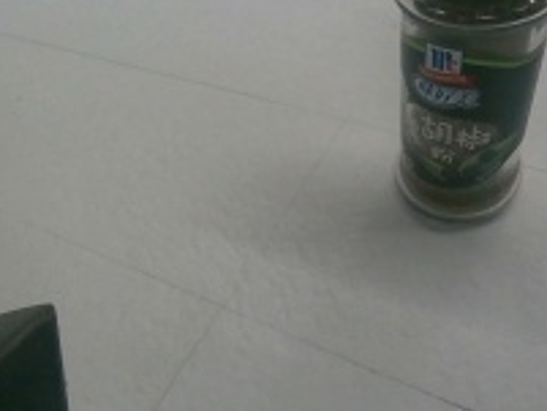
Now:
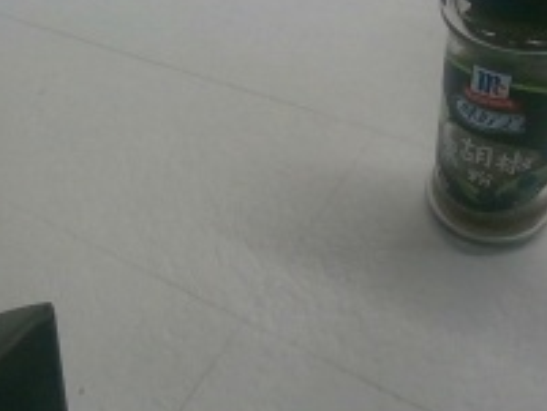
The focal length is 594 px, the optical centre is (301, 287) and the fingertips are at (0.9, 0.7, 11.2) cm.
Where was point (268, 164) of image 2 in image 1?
[241, 156]
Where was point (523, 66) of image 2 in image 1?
[473, 41]
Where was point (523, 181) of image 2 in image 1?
[484, 155]
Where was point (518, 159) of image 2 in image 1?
[476, 134]
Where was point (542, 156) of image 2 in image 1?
[500, 130]
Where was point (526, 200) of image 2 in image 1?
[489, 174]
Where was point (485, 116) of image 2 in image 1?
[441, 92]
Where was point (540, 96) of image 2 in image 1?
[491, 70]
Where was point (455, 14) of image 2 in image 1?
out of view
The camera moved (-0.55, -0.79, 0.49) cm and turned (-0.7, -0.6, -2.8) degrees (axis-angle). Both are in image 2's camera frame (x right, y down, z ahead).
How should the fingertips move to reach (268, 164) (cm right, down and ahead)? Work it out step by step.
In image 1: (241, 156)
Lens distortion: small
Without the rotation = (241, 156) rotated by (0.7, 0.6, 2.8) degrees = (254, 146)
Disparity in y = 146 - 164 = -18 px
Pixels from centre = 146 - 287 = -141 px
Depth = (focal length × move down - pixels from centre × move ahead) / disparity = (594 × (-0.79) - (-141) × 0.49) / (-18) = (-469.26 - (-69.09)) / (-18) = -400.17 / (-18) = 22.2 cm
Right of the camera = (x - centre x) × depth / focal length = (268 - 301) × 22.2 / 594 = -1.2 cm
Down from the camera = (y - centre y) × depth / focal length = (164 - 287) × 22.2 / 594 = -4.6 cm
Offset = (right, down, depth) - fingertips = (-1.2, -4.6, 22.2) - (0.9, 0.7, 11.2) = (-2.1, -5.3, 11.0) cm
Between the fingers? no
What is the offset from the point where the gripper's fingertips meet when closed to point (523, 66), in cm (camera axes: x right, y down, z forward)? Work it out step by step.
In image 1: (473, 41)
Lens distortion: small
Without the rotation = (473, 41) rotated by (0.7, 0.6, 2.8) degrees = (493, 41)
Disparity in x = 493 - 523 = -30 px
Pixels from centre = 493 - 301 = 192 px
Depth = (focal length × move right - pixels from centre × move ahead) / disparity = (594 × (-0.55) - 192 × 0.49) / (-30) = (-326.7 - 94.08) / (-30) = -420.78 / (-30) = 14.0 cm
Right of the camera = (x - centre x) × depth / focal length = (523 - 301) × 14.0 / 594 = 5.2 cm
Down from the camera = (y - centre y) × depth / focal length = (66 - 287) × 14.0 / 594 = -5.2 cm
Offset = (right, down, depth) - fingertips = (5.2, -5.2, 14.0) - (0.9, 0.7, 11.2) = (4.3, -5.9, 2.8) cm
Between the fingers? no
